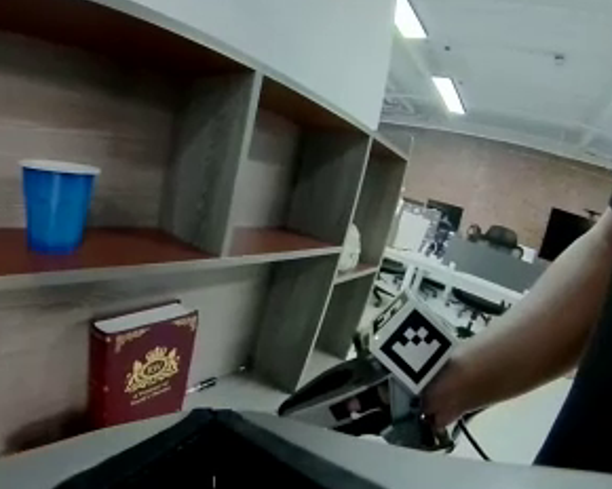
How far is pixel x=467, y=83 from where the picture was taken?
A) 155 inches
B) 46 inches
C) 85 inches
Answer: A
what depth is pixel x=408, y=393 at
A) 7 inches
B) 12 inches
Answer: B
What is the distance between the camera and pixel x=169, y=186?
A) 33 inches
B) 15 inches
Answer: B
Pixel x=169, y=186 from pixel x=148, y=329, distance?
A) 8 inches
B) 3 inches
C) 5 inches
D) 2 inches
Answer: A
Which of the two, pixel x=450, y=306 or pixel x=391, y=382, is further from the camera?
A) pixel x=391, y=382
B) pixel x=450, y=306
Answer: B
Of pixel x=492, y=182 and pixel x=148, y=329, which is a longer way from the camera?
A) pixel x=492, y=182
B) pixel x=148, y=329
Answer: A
